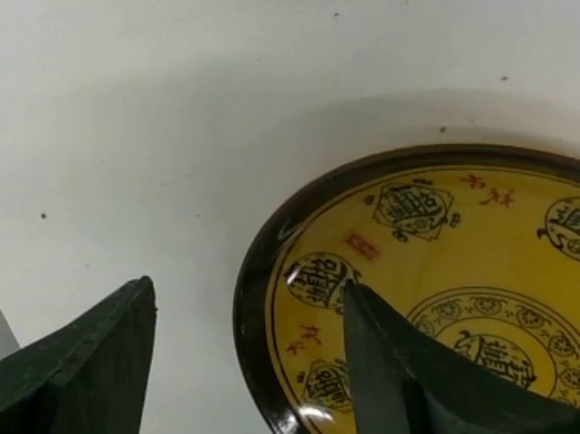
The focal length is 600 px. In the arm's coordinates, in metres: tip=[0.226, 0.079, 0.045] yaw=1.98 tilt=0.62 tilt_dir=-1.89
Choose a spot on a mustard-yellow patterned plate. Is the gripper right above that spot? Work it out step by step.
Mustard-yellow patterned plate: pixel (571, 279)
Going straight down, the gripper lands at: (299, 244)
Offset right in the picture ≈ 0.071 m
Offset up in the picture ≈ 0.004 m
Picture right, in the arm's axes = (cos(yaw), sin(yaw)) = (cos(1.98), sin(1.98)) = (-0.398, 0.917)
Picture up, in the arm's axes = (-sin(yaw), cos(yaw)) = (-0.917, -0.398)
Move = offset right × picture right + offset up × picture up = 0.071 × (-0.398, 0.917) + 0.004 × (-0.917, -0.398) = (-0.032, 0.064) m
New position = tip + move = (0.226, 0.079) + (-0.032, 0.064) = (0.194, 0.143) m
Length of the move = √((-0.032)² + 0.064²) = 0.072 m
Lined up (within 0.02 m)? 0.072 ≥ 0.02, so no
